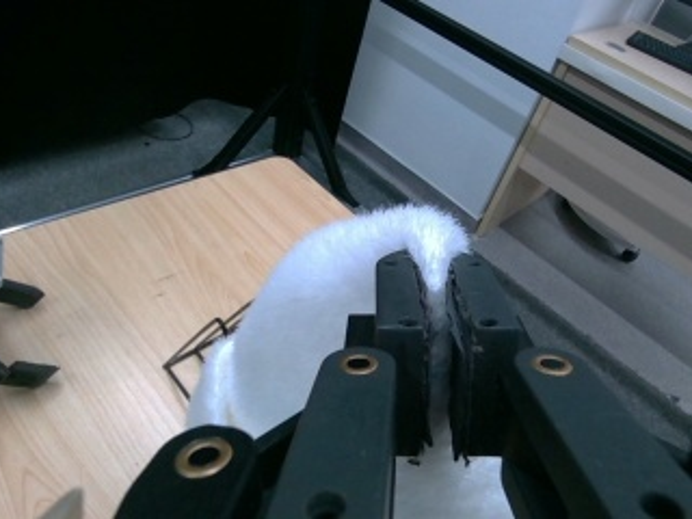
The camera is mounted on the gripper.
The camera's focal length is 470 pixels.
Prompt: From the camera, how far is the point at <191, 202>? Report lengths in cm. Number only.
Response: 66.7

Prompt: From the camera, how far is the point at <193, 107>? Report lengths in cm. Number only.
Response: 193.9

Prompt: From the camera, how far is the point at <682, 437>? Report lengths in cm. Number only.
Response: 124.9

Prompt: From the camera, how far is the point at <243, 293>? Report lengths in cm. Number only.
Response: 57.5

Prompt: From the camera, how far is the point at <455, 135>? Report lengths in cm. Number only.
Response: 158.5

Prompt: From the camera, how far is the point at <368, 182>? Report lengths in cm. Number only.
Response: 188.3

